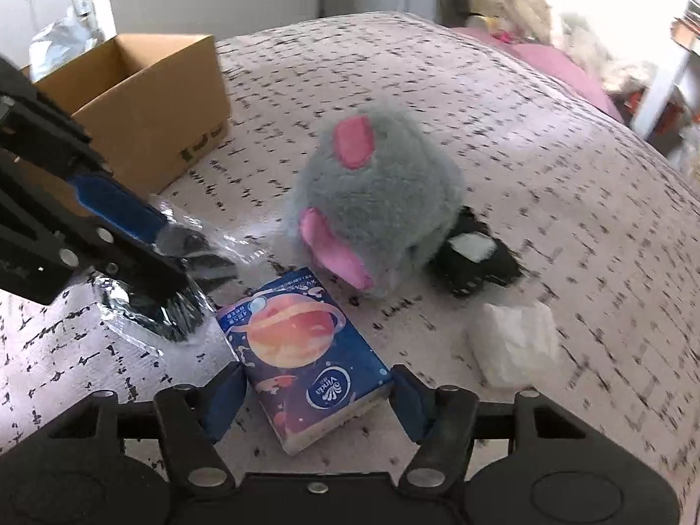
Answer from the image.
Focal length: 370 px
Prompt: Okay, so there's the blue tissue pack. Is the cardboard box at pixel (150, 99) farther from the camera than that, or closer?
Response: farther

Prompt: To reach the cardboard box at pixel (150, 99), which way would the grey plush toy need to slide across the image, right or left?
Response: left

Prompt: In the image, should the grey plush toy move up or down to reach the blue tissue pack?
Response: down

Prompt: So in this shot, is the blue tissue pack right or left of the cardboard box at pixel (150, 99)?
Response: right

